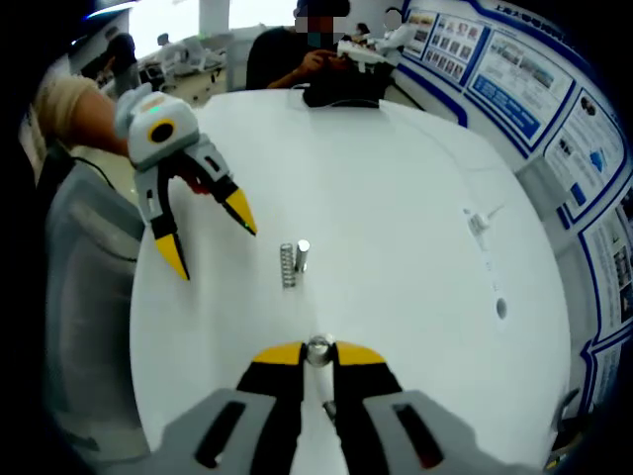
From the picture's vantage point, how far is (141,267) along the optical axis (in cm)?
21.2

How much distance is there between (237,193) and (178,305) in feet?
0.507

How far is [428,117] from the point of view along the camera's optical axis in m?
0.586

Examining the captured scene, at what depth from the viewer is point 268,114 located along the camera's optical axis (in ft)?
1.373

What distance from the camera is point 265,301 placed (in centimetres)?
22.6

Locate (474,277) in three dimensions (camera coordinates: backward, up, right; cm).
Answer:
(-28.6, -5.8, 26.7)

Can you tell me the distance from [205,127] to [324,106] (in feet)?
1.010

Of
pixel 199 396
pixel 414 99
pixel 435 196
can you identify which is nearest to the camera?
pixel 199 396

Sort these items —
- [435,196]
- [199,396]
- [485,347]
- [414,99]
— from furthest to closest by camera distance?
[414,99] → [435,196] → [485,347] → [199,396]

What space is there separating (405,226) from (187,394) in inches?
15.03

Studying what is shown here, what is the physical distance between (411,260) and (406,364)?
0.146m

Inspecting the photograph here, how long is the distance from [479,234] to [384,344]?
0.948 feet

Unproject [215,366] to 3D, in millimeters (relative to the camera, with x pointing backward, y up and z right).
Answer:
(-180, -136, -116)

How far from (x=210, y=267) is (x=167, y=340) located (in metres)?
0.111

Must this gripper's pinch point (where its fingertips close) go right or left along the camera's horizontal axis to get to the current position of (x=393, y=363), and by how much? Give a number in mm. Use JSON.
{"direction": "right", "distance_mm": 84}

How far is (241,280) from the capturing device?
233mm

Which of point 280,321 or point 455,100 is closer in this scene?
point 280,321

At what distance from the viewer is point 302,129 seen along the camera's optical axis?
398 mm

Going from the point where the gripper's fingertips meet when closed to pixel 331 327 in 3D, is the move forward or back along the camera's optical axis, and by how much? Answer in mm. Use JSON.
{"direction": "forward", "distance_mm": 98}

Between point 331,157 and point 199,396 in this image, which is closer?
point 199,396

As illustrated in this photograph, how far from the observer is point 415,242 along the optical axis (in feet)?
0.974

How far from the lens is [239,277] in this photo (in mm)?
234

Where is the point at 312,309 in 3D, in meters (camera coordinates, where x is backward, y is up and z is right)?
(-0.230, -0.075, -0.009)

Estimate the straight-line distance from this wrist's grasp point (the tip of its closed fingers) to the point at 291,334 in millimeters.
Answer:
102

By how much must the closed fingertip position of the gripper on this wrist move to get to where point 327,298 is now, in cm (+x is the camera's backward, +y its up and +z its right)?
(-11.4, -0.2, 0.5)

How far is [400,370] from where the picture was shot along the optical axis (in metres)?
0.206

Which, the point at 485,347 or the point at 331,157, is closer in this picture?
the point at 485,347
